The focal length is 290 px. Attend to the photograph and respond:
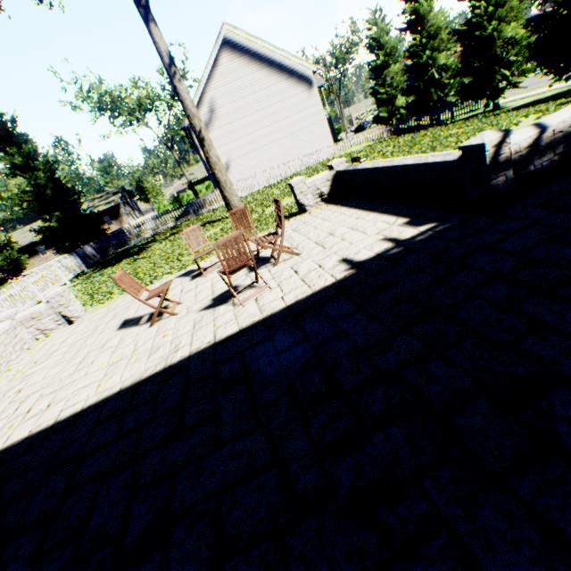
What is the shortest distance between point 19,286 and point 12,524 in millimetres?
14027

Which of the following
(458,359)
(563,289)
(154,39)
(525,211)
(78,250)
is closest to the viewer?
(458,359)

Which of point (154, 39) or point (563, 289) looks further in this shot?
point (154, 39)

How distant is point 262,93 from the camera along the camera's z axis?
2125cm

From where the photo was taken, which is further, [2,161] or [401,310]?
[2,161]

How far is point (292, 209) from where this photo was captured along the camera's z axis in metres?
9.96

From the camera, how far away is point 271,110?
21766mm

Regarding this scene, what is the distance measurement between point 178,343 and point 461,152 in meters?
5.05

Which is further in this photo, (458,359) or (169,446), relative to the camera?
(169,446)

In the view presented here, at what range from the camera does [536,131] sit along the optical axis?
12.9ft

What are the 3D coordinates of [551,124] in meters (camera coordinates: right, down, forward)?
(3.68, -2.22, 3.94)

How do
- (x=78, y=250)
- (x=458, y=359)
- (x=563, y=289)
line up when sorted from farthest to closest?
1. (x=78, y=250)
2. (x=563, y=289)
3. (x=458, y=359)

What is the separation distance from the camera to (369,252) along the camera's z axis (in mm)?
4543

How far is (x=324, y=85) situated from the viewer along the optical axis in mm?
30953

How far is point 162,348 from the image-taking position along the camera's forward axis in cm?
445

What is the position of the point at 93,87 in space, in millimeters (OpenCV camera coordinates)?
(-22729, -23361, 33750)

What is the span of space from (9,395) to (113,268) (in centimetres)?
1008

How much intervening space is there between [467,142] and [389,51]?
99.8 feet

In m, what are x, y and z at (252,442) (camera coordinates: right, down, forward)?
(-0.27, 1.28, 2.31)

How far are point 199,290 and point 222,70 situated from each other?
20847mm

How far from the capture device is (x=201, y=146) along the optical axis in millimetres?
12898

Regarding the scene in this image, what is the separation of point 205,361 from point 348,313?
1.89 metres

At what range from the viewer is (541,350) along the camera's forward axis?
2041mm
